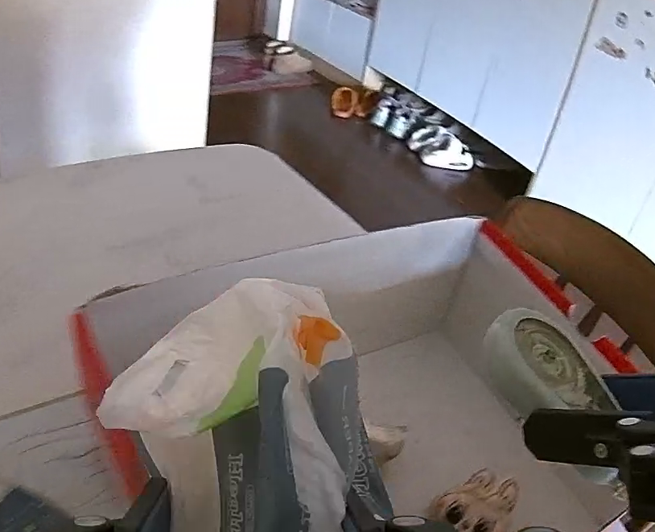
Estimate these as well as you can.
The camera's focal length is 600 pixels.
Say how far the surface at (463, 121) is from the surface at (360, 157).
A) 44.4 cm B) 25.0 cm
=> A
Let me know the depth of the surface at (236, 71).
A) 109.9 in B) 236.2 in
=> A
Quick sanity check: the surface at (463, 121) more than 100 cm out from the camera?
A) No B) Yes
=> B
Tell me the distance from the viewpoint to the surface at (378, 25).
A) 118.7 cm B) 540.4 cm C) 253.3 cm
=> C
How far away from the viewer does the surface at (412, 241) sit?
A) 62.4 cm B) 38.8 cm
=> B
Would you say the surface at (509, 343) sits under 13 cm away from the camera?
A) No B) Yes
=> A
